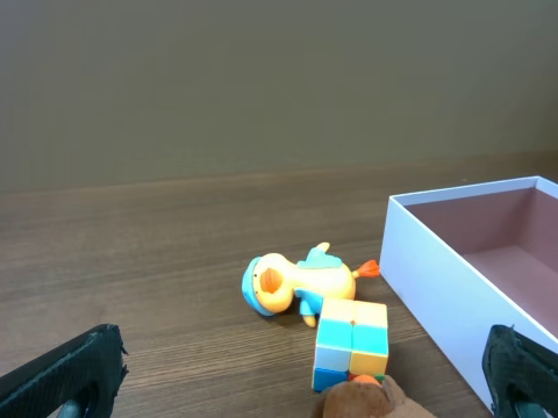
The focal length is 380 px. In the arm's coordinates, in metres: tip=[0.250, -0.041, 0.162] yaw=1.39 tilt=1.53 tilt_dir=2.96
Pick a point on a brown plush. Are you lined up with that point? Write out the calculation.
Brown plush: at (355, 400)
Going straight down, the gripper lands: below the image
Gap right in the image ~ 0.031 m
Gap up in the image ~ 0.066 m
Image right, in the arm's axes = (cos(yaw), sin(yaw)) = (cos(1.39), sin(1.39)) = (0.180, 0.984)
Image up, in the arm's axes = (-sin(yaw), cos(yaw)) = (-0.984, 0.180)
Move = gap right * image right + gap up * image up = 0.031 * (0.180, 0.984) + 0.066 * (-0.984, 0.180) = (-0.059, 0.042) m
Target = tip + move = (0.250, -0.041) + (-0.059, 0.042) = (0.191, 0.001) m
Distance to move = sqrt((-0.059)**2 + 0.042**2) = 0.072 m
Lined up (within 0.02 m)? 0.072 >= 0.02, so no
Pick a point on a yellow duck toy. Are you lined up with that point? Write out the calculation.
Yellow duck toy: at (316, 279)
Going straight down, the gripper lands: below the image
Gap right in the image ~ 0.013 m
Gap up in the image ~ 0.191 m
Image right, in the arm's axes = (cos(yaw), sin(yaw)) = (cos(1.39), sin(1.39)) = (0.180, 0.984)
Image up, in the arm's axes = (-sin(yaw), cos(yaw)) = (-0.984, 0.180)
Move = gap right * image right + gap up * image up = 0.013 * (0.180, 0.984) + 0.191 * (-0.984, 0.180) = (-0.186, 0.047) m
Target = tip + move = (0.250, -0.041) + (-0.186, 0.047) = (0.064, 0.006) m
Distance to move = sqrt((-0.186)**2 + 0.047**2) = 0.192 m
Lined up (within 0.02 m)? 0.192 >= 0.02, so no
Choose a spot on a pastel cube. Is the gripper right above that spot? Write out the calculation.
Pastel cube: at (323, 377)
Going straight down, the gripper lands: below the image
Gap right in the image ~ 0.017 m
Gap up in the image ~ 0.111 m
Image right, in the arm's axes = (cos(yaw), sin(yaw)) = (cos(1.39), sin(1.39)) = (0.180, 0.984)
Image up, in the arm's axes = (-sin(yaw), cos(yaw)) = (-0.984, 0.180)
Move = gap right * image right + gap up * image up = 0.017 * (0.180, 0.984) + 0.111 * (-0.984, 0.180) = (-0.106, 0.037) m
Target = tip + move = (0.250, -0.041) + (-0.106, 0.037) = (0.144, -0.004) m
Distance to move = sqrt((-0.106)**2 + 0.037**2) = 0.112 m
Lined up (within 0.02 m)? 0.112 >= 0.02, so no
